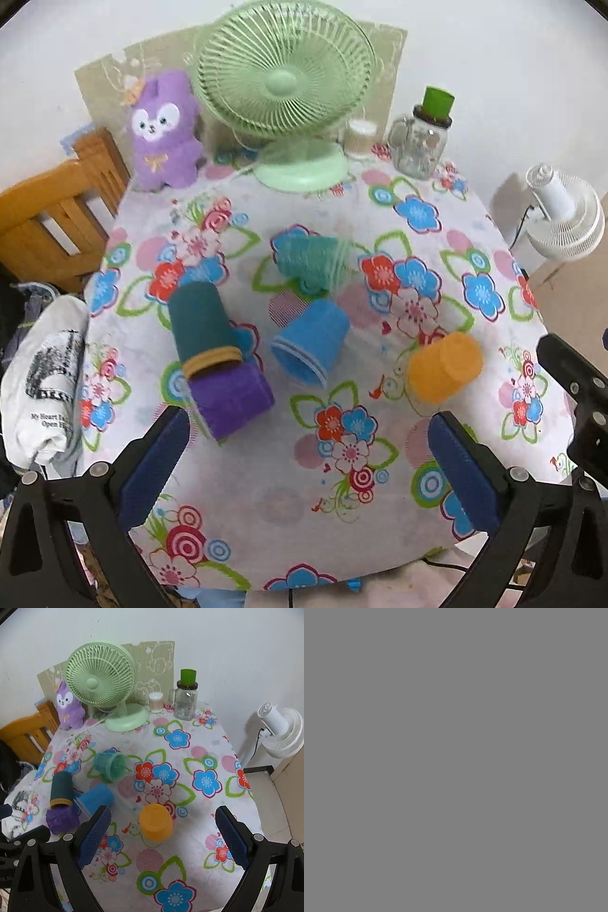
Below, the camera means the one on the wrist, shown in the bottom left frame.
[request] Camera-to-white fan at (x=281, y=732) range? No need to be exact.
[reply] 18 inches
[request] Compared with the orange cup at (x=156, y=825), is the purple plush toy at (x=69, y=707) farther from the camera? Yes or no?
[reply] yes
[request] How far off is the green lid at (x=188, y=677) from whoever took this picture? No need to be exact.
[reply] 16 inches
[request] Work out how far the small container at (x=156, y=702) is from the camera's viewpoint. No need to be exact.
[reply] 21 inches
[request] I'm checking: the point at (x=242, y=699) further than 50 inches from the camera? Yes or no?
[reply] no
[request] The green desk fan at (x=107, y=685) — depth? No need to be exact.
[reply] 13 inches
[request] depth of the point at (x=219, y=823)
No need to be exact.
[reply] 4 inches
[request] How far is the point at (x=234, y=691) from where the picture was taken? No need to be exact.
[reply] 22 inches
